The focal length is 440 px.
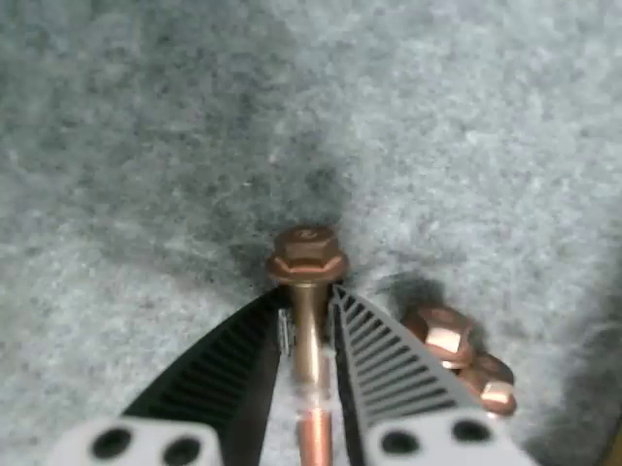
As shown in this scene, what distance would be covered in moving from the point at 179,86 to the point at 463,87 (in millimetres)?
69

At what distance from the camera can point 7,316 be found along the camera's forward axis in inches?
4.63

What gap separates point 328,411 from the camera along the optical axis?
118mm

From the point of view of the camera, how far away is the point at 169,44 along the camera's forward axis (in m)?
0.10

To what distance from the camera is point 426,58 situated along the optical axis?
0.11 m

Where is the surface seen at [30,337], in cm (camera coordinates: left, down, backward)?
(7.6, 2.9, -12.0)

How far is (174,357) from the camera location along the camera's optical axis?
0.12 m

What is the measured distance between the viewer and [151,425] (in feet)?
0.24

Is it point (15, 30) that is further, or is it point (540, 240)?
point (540, 240)

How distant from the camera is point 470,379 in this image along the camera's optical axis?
0.387 feet

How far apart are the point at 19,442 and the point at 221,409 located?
8.5cm

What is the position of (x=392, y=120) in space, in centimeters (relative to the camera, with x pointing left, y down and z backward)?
(-2.0, -2.8, -11.0)

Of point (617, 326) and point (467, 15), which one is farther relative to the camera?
point (617, 326)

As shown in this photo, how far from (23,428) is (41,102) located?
0.306ft

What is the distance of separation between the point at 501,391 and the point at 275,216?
0.08 m

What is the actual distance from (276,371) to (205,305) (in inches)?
1.03

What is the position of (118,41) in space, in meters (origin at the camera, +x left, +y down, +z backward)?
(0.044, -0.044, -0.101)

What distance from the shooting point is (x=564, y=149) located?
0.11 meters

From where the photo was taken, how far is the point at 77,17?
3.91 inches

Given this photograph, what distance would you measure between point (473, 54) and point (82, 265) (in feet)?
0.37
